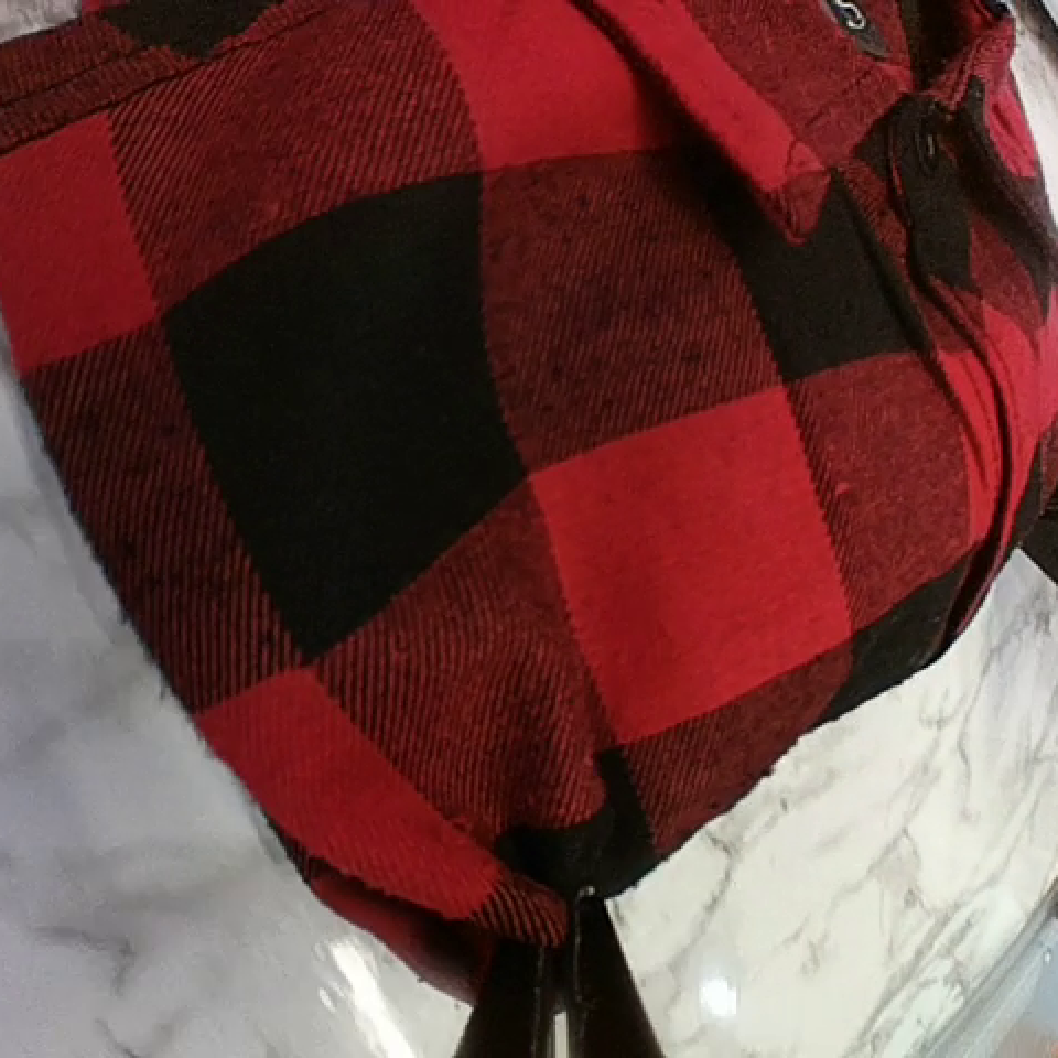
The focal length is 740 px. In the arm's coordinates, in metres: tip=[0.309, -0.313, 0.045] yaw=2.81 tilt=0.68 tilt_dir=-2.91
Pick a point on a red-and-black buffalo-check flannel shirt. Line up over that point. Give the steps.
Red-and-black buffalo-check flannel shirt: at (552, 395)
Where the gripper would land: (442, 830)
Gap right in the image ≈ 0.003 m
Gap up in the image ≈ 0.072 m
Image right, in the arm's axes = (cos(yaw), sin(yaw)) = (cos(2.81), sin(2.81)) = (-0.946, 0.326)
Image up, in the arm's axes = (-sin(yaw), cos(yaw)) = (-0.326, -0.946)
Move = gap right · image right + gap up · image up = 0.003 · (-0.946, 0.326) + 0.072 · (-0.326, -0.946) = (-0.026, -0.067) m
New position = tip + move = (0.309, -0.313) + (-0.026, -0.067) = (0.283, -0.380) m
Distance to move = √((-0.026)² + (-0.067)²) = 0.072 m
Lined up before the move (within 0.02 m)? 0.072 ≥ 0.02, so no
